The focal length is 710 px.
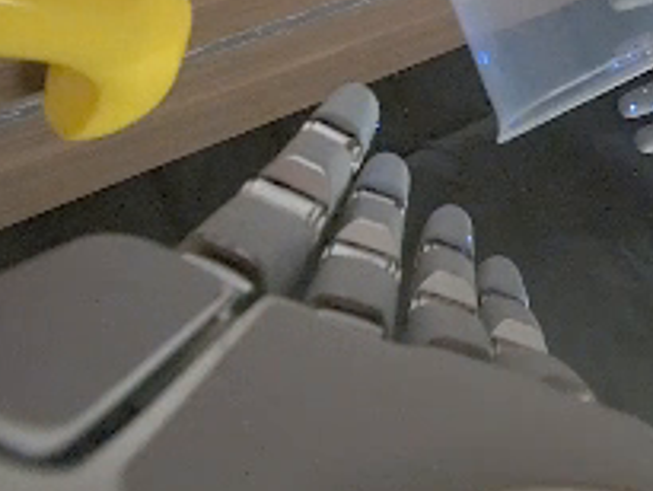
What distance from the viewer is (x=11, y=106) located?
32.9 cm

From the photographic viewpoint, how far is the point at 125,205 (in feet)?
1.962

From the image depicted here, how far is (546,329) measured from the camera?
0.657 metres

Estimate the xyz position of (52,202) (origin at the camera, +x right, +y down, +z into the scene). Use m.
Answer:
(-0.178, -0.030, 0.560)

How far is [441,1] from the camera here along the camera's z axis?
0.461m

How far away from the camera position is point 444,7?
0.483 m

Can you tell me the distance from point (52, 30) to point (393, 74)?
483mm

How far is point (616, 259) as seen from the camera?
671 millimetres

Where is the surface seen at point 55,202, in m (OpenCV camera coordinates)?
(-0.177, -0.031, 0.565)

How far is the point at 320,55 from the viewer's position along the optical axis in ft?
1.526

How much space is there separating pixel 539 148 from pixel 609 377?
0.728ft

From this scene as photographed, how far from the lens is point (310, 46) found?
1.416ft

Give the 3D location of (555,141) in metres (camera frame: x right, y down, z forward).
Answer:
(0.228, -0.095, 0.669)

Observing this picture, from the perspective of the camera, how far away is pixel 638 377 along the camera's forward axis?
26.24 inches
